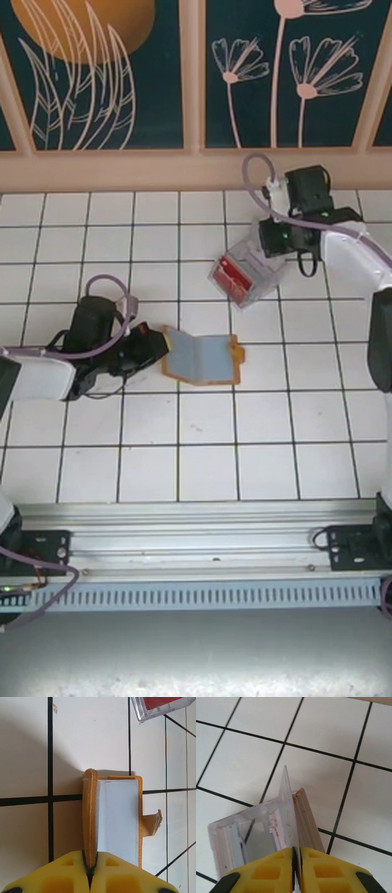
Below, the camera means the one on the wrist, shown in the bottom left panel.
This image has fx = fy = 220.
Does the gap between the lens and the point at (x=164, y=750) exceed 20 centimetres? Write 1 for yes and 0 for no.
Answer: 1
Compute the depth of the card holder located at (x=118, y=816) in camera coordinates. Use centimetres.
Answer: 17.5 centimetres
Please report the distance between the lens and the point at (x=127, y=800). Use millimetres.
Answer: 184 millimetres
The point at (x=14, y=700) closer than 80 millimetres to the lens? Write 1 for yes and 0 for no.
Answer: 0
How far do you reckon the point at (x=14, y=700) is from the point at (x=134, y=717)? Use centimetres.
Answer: 13.8 centimetres
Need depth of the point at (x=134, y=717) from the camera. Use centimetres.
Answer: 21.6 centimetres
